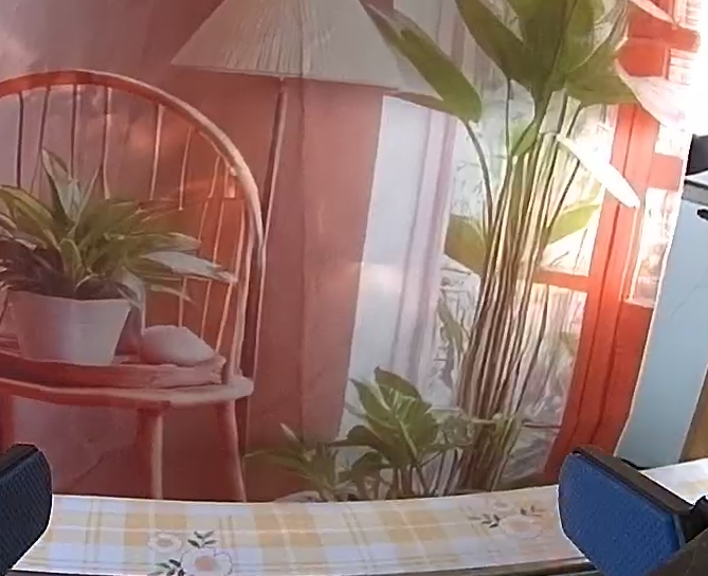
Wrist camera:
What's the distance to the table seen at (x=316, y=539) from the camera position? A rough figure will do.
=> Roughly 61 cm from the viewpoint.
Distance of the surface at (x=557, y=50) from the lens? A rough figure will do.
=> I'd say 84 cm.
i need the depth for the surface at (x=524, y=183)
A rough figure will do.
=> The camera is 88 cm from the surface at (x=524, y=183).
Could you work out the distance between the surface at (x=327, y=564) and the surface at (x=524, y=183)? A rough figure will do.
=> I get 50 cm.
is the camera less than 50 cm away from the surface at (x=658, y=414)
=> No
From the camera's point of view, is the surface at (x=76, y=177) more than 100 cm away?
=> No
